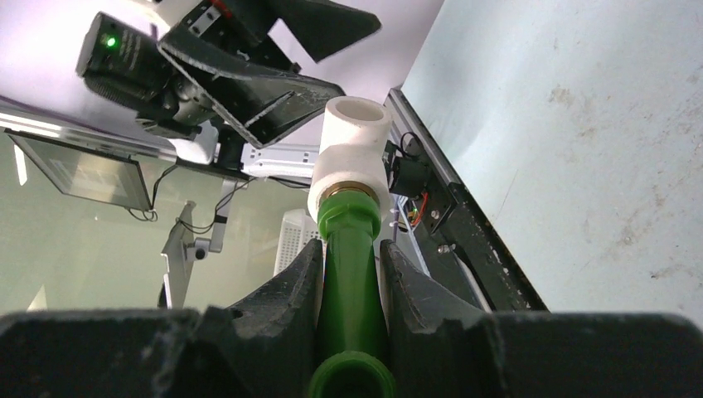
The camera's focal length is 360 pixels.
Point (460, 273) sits 484 millimetres from the camera.
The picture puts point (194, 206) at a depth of 1059 millimetres.
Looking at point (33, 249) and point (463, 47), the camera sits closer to point (463, 47).
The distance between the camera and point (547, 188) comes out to 388 millimetres.
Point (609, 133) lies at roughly 337 millimetres from the camera.
